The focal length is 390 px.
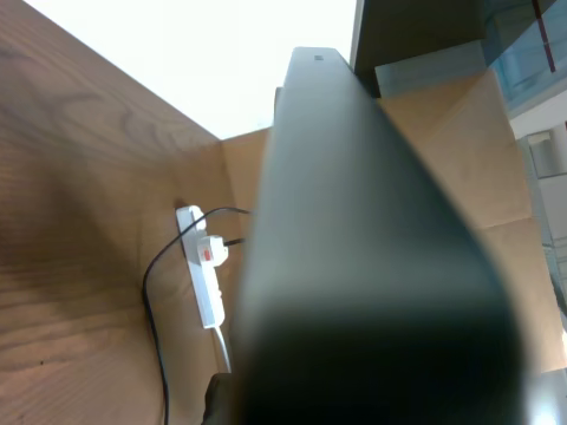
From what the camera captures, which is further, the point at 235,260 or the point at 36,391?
the point at 235,260

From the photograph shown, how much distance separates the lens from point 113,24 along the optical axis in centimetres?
48.9

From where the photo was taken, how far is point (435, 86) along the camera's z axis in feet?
3.52

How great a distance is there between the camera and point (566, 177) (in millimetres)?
3144

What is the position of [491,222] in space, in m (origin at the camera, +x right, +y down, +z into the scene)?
(0.568, 0.028, 0.995)

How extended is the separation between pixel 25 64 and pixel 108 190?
151 mm

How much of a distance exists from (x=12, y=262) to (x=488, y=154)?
106.9 cm

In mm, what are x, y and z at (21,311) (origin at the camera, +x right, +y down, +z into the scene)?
(-201, 76, 313)

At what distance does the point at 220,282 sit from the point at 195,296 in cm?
14.9

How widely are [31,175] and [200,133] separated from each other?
1.972ft

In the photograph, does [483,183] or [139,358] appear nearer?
[139,358]

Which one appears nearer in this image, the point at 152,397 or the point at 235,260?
the point at 152,397

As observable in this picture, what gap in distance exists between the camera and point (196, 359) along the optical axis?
60.0 cm

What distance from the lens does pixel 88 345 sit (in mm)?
376

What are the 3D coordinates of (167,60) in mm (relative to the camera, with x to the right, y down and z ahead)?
(-178, -234, 608)

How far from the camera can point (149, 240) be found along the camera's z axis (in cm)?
55.2

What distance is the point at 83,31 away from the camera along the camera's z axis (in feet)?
1.60

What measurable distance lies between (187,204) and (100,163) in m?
0.26

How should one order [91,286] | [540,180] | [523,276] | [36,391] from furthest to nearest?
[540,180] > [523,276] > [91,286] > [36,391]

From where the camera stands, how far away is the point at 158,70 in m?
0.63

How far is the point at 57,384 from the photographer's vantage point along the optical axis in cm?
32.9

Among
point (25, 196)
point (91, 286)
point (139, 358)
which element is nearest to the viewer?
point (25, 196)

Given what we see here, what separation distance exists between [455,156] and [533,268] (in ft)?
1.20
